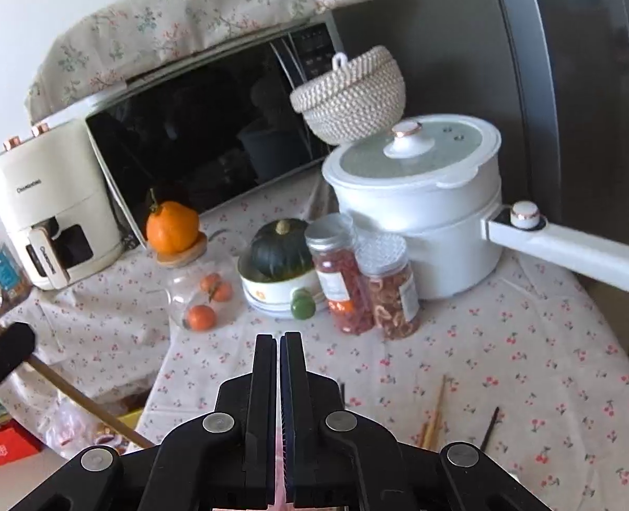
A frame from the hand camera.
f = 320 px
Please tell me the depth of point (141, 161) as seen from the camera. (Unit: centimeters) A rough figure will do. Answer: 58 centimeters
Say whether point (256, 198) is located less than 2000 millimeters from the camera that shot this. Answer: Yes
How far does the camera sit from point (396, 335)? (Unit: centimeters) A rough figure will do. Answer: 47 centimeters
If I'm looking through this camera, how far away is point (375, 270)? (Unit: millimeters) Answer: 410 millimeters
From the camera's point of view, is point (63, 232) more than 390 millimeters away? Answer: Yes
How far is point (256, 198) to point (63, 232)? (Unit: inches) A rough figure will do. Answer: 15 inches
